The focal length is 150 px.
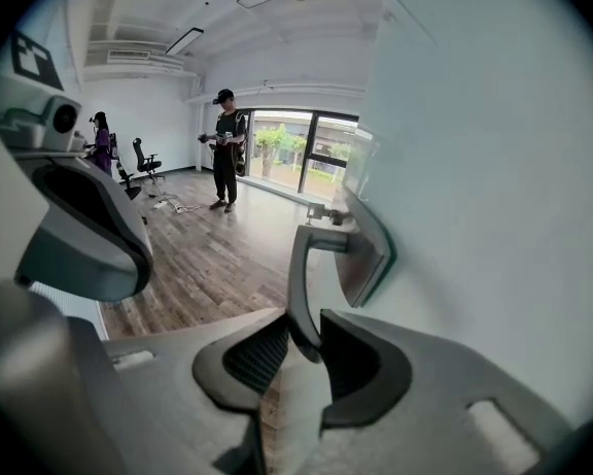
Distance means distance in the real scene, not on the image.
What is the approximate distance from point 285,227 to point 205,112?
164.75 inches

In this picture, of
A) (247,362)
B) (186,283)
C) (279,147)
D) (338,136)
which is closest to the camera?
(247,362)

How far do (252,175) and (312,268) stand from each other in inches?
132.86

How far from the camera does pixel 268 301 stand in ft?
4.043

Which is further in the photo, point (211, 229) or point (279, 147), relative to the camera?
point (279, 147)

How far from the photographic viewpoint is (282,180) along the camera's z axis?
141.41 inches

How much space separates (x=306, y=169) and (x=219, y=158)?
5.900ft

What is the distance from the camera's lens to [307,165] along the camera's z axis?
123.04 inches

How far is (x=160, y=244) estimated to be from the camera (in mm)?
1411

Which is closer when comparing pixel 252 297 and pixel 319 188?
pixel 252 297

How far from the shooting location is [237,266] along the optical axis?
1.478 meters

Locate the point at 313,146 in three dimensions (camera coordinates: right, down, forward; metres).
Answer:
(0.338, -1.869, 2.889)

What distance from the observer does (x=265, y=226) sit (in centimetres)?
219.2

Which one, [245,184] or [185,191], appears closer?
[185,191]

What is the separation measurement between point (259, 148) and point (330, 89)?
7.474 feet

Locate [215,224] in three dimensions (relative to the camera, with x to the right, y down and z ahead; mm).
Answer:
(-1097, -174, 1977)

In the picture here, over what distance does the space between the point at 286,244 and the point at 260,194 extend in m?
1.791

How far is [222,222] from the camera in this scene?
2055mm

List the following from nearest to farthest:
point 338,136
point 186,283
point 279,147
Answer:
point 186,283 → point 338,136 → point 279,147

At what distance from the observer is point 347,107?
2062mm

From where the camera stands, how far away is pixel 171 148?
3.157 meters

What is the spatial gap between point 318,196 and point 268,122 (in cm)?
216.6

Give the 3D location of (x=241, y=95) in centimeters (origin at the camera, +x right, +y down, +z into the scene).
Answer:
(-122.3, -301.6, 249.4)
